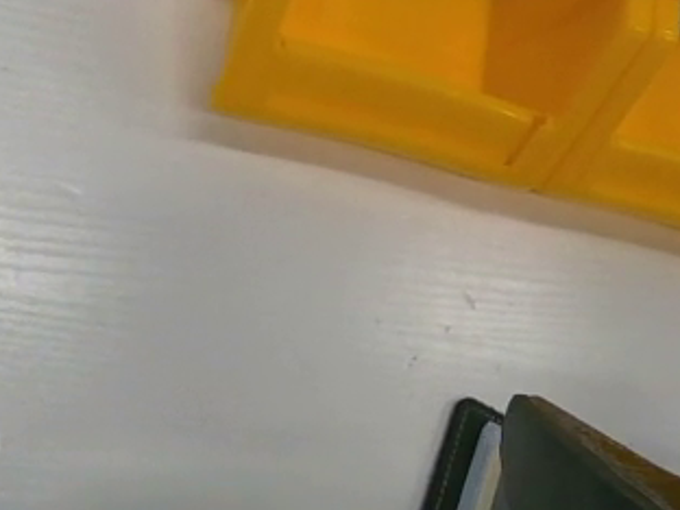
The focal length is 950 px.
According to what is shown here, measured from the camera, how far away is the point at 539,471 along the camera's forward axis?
0.13 meters

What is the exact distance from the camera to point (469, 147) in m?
0.32

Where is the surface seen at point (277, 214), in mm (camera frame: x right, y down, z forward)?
(-22, -13, 319)

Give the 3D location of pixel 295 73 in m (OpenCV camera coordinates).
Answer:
(-0.014, -0.054, 0.284)

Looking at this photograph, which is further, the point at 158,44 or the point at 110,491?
the point at 158,44

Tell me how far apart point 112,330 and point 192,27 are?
0.10m

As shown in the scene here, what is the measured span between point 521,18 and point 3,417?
22.0 cm

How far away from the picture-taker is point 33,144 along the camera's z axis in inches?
11.27

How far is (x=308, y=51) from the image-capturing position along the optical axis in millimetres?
281

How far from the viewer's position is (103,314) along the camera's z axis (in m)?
0.29

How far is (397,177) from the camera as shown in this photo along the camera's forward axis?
0.34 metres

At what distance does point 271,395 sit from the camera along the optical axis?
0.31 metres

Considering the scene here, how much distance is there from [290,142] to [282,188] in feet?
0.05

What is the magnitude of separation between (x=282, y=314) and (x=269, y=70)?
81mm

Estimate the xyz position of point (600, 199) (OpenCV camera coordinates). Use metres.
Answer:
(0.092, -0.019, 0.346)

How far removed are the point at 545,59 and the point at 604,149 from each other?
0.117 ft

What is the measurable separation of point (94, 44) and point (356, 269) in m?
0.11

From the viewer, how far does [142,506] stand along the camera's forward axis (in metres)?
0.29

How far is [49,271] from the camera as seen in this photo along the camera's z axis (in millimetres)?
283
